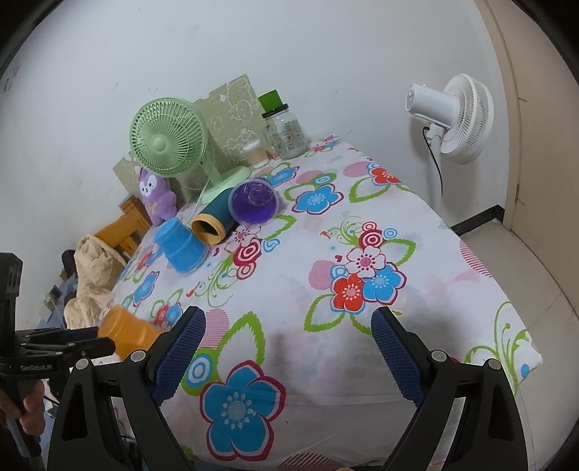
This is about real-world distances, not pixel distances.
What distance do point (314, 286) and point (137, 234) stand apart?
894 millimetres

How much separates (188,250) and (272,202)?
0.153 metres

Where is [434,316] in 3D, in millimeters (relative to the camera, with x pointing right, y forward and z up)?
(112, 137, -52)

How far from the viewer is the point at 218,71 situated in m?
0.493

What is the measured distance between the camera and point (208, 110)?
0.567 metres

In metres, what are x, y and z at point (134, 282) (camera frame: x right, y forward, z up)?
(-0.364, 0.436, -0.083)

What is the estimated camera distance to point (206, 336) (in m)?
0.223

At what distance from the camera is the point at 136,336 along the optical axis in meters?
0.182

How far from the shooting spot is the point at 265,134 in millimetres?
634

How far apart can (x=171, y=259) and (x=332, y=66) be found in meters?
0.681

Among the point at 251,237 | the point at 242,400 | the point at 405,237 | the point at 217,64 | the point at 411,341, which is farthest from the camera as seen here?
the point at 217,64

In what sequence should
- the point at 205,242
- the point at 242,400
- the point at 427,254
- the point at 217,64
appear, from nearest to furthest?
the point at 242,400 < the point at 427,254 < the point at 205,242 < the point at 217,64

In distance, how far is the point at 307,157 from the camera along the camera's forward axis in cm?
51.1

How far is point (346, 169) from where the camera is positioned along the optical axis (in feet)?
1.248

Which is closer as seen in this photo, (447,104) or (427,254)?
(427,254)

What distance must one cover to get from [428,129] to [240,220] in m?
0.592

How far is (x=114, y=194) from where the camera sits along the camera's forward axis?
0.687 meters

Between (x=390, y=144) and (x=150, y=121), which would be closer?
(x=150, y=121)

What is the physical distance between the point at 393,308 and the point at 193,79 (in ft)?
2.484

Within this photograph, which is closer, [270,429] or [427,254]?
[270,429]

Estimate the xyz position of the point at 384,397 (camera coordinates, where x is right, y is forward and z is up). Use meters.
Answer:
(0.064, 0.113, -0.099)

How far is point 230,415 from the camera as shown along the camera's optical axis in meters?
0.143

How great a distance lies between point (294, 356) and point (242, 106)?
2.215 feet
